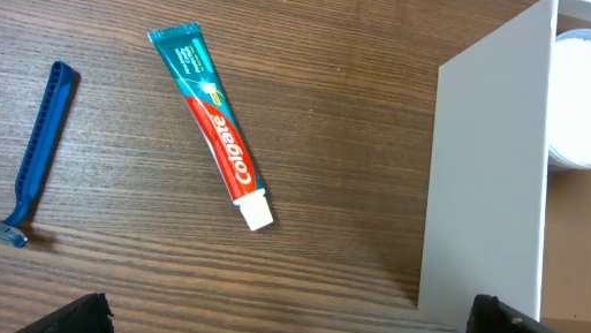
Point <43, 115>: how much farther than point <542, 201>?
4.8 centimetres
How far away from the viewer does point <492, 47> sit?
23.4 centimetres
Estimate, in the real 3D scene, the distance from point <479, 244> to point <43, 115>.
27.6 centimetres
